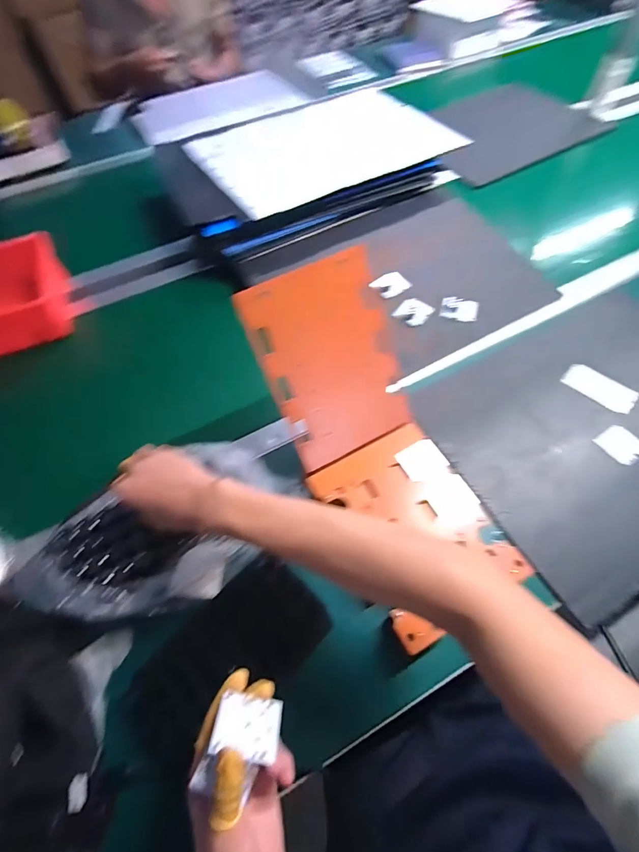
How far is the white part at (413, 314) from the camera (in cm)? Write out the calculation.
Edge pixels: (399, 304), (427, 320)
Real size ~ 5.8 cm
Size in pixels = sqrt((427 - 399)**2 + (320 - 304)**2) = 32 px
Focal length ~ 380 px
Depth = focal length * real size / size in pixels = 380 * 5.8 / 32 = 68.9 cm
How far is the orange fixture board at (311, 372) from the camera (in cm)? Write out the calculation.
Edge pixels: (294, 269), (369, 444)
Real size ~ 24.0 cm
Size in pixels = sqrt((369 - 294)**2 + (444 - 269)**2) = 190 px
Depth = focal length * real size / size in pixels = 380 * 24.0 / 190 = 48.0 cm
